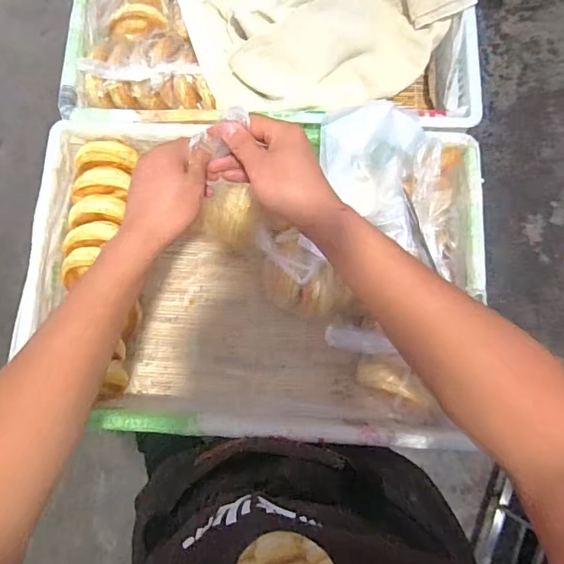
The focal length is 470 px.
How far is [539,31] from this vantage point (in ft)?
5.91

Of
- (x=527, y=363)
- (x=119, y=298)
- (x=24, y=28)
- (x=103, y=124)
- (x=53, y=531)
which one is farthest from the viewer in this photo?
(x=24, y=28)

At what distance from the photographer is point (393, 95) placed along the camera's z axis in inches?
30.86

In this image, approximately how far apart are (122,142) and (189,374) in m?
0.35

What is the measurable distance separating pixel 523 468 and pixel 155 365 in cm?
50.0

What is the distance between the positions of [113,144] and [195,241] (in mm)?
185

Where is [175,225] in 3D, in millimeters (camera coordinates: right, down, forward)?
(-103, -55, 434)

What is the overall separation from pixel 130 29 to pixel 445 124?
0.50 m

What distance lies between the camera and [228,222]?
1.897ft

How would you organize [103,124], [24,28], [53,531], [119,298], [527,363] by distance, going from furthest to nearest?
[24,28] → [53,531] → [103,124] → [119,298] → [527,363]

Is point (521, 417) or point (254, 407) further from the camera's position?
point (254, 407)

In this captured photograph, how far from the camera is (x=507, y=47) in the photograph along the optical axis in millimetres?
1805

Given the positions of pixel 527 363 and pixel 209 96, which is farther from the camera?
pixel 209 96

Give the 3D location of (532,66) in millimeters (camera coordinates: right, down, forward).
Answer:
(890, -778, 1718)

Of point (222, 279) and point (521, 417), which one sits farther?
point (222, 279)

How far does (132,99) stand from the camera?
27.41 inches

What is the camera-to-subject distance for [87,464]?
1452 mm

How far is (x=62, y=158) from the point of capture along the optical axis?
0.64m

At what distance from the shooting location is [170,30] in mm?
684

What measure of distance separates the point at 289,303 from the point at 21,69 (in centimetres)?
160.3

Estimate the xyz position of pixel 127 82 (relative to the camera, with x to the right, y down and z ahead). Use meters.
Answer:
(-0.230, -0.295, 0.660)

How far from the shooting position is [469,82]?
67.1 cm

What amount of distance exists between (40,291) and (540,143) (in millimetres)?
1751
